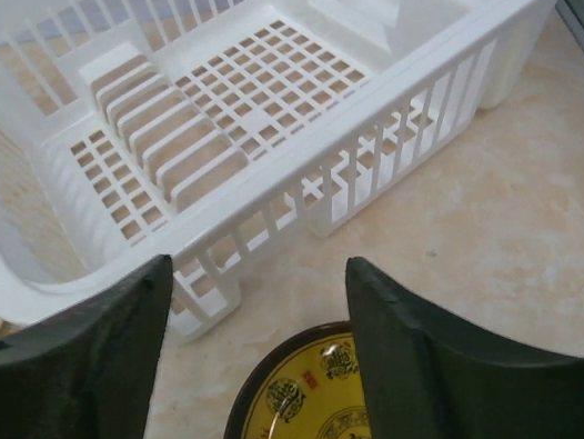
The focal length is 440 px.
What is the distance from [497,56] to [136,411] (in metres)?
0.289

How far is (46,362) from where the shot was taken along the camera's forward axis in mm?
65

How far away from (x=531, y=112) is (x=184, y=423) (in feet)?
1.158

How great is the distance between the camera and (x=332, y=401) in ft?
0.864

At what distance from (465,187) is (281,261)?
5.92 inches

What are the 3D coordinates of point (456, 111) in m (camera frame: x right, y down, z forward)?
(0.116, -0.076, 0.309)

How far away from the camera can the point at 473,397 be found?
0.063 m

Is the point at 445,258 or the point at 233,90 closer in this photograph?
the point at 445,258

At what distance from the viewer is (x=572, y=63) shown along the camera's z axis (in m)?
0.386

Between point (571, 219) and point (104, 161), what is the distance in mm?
374

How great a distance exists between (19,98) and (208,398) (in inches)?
11.86

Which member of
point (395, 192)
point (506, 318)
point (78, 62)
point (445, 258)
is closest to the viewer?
point (506, 318)

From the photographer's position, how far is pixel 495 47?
0.865ft

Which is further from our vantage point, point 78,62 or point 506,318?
point 78,62

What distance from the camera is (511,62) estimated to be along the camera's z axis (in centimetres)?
30.6

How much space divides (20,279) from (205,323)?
137 mm

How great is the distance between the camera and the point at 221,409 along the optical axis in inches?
10.72

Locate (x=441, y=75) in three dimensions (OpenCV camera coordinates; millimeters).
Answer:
(71, -69, 208)

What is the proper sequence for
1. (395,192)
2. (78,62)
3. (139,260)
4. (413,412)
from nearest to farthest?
(413,412) < (139,260) < (395,192) < (78,62)

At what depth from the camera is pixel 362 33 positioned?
0.384 m

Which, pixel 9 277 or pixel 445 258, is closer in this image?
pixel 9 277

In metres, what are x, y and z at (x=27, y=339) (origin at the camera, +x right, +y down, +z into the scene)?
(-0.050, 0.022, 0.079)

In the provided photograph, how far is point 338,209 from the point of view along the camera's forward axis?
29.7 cm
